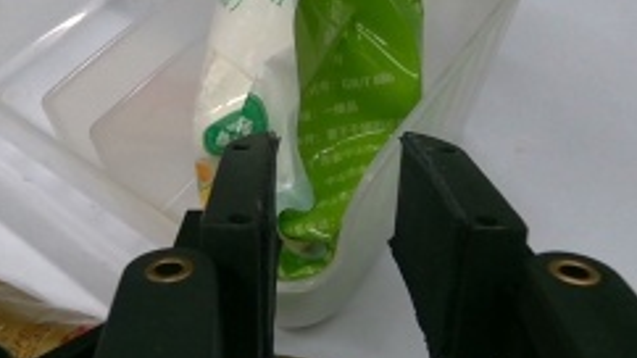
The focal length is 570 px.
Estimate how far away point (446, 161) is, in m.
0.096
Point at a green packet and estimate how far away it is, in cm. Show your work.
Pixel: (356, 19)
Opposite edges: (297, 58), (421, 67)
Apparent size = √((421 − 297)² + (67 − 58)²) = 124 px
Real size ≈ 3.9 cm
Distance from the camera = focal length × real size ÷ apparent size = 570 × 3.9 ÷ 124 = 17.9 cm
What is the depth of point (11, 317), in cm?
18.3
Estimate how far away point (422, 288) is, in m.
0.093
